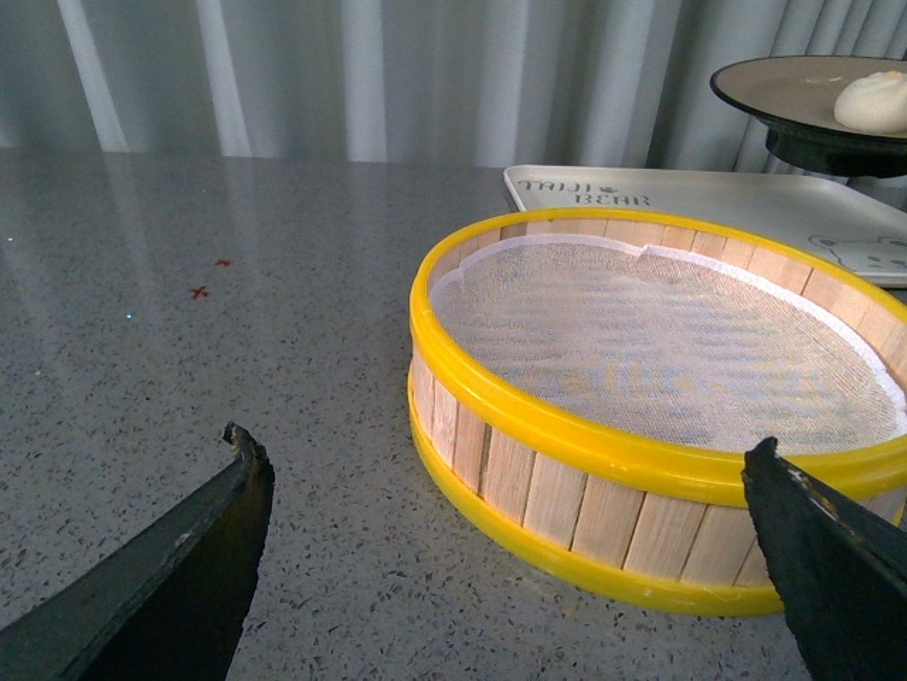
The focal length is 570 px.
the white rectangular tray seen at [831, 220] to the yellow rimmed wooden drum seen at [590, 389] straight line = 48.1 cm
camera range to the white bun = 37.1 cm
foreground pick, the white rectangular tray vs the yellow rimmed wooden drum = the yellow rimmed wooden drum
